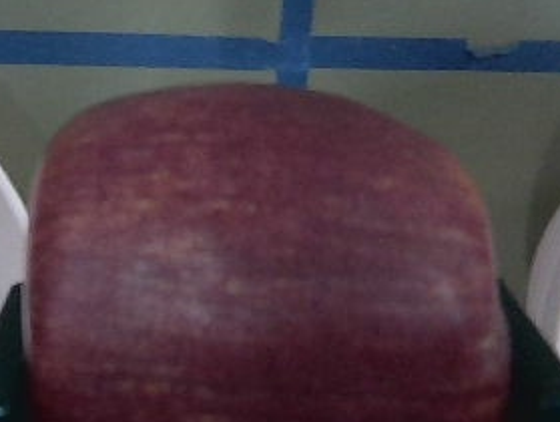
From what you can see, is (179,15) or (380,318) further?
(179,15)

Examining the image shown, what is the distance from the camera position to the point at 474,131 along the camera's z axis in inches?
11.76

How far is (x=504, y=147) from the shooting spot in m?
0.30

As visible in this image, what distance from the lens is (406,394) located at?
12.0cm

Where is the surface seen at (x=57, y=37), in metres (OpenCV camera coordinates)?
(-0.064, -0.050, 0.263)

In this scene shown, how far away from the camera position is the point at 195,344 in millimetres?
114

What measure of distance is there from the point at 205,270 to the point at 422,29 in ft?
0.62

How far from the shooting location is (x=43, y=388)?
11.9cm

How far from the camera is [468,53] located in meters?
0.29

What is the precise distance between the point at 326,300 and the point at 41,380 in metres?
0.04

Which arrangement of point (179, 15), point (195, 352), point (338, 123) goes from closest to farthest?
point (195, 352), point (338, 123), point (179, 15)

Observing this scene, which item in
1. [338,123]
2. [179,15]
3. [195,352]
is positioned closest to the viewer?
[195,352]

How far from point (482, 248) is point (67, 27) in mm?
168

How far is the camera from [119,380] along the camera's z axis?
114 millimetres

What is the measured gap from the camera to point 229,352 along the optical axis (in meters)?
0.12

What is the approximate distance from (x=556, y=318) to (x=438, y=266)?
0.510 feet

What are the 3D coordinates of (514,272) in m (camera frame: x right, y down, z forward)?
(0.075, 0.019, 0.316)

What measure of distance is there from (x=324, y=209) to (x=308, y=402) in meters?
0.02

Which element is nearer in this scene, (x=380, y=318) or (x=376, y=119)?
(x=380, y=318)

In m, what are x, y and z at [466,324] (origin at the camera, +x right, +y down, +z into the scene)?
(0.024, 0.014, 0.125)

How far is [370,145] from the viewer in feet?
0.44

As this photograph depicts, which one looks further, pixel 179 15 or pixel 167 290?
pixel 179 15
